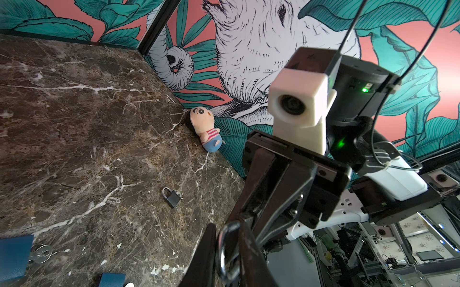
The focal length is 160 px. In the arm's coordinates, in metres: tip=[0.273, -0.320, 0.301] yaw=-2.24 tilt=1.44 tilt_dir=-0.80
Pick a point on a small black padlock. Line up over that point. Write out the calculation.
Small black padlock: pixel (173, 198)
Going straight down, the gripper lands at: (223, 231)
Gap right in the picture: about 0.090 m (as if seen from straight overhead; perspective puts the point's pixel left of the landing spot)
Gap up in the picture: about 0.195 m
Picture right, in the arm's axes = (cos(yaw), sin(yaw)) = (cos(-2.24), sin(-2.24)) = (-0.620, -0.784)
Picture up, in the arm's axes = (-sin(yaw), cos(yaw)) = (0.784, -0.620)
Move = gap right * picture right + gap up * picture up = 0.090 * (-0.620, -0.784) + 0.195 * (0.784, -0.620) = (0.097, -0.191) m
Target = tip + move = (0.273, -0.320) + (0.097, -0.191) = (0.370, -0.511) m
Distance to move = sqrt(0.097^2 + (-0.191)^2) = 0.214 m
Lined up to begin with (within 0.02 m)? 0.214 >= 0.02, so no
